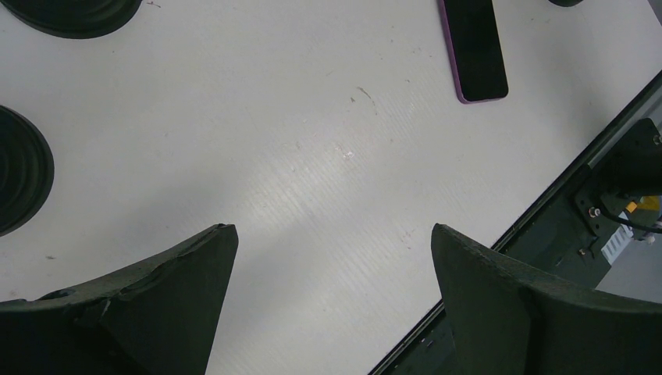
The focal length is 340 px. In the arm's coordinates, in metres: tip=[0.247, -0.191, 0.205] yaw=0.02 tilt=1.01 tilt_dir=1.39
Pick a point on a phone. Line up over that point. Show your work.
Phone: at (468, 15)
Spot straight below the gripper: (276, 228)
Offset right in the image ≈ 0.218 m
Offset up in the image ≈ 0.253 m
Image right, in the arm's axes = (cos(yaw), sin(yaw)) = (cos(0.02), sin(0.02)) = (1.000, 0.020)
Image up, in the arm's axes = (-sin(yaw), cos(yaw)) = (-0.020, 1.000)
Move = offset right × image right + offset up × image up = 0.218 × (1.000, 0.020) + 0.253 × (-0.020, 1.000) = (0.213, 0.257) m
Goal = tip + move = (0.247, -0.191) + (0.213, 0.257) = (0.460, 0.066) m
Length of the move = √(0.213² + 0.257²) = 0.334 m
Lined up already (within 0.02 m)? 0.334 ≥ 0.02, so no
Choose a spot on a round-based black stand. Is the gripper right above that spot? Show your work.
Round-based black stand: at (26, 156)
Spot straight below the gripper: (276, 228)
Offset right in the image ≈ -0.201 m
Offset up in the image ≈ 0.056 m
Image right, in the arm's axes = (cos(yaw), sin(yaw)) = (cos(0.02), sin(0.02)) = (1.000, 0.020)
Image up, in the arm's axes = (-sin(yaw), cos(yaw)) = (-0.020, 1.000)
Move = offset right × image right + offset up × image up = -0.201 × (1.000, 0.020) + 0.056 × (-0.020, 1.000) = (-0.202, 0.052) m
Goal = tip + move = (0.247, -0.191) + (-0.202, 0.052) = (0.045, -0.139) m
Length of the move = √((-0.202)² + 0.052²) = 0.209 m
Lined up (within 0.02 m)? 0.209 ≥ 0.02, so no
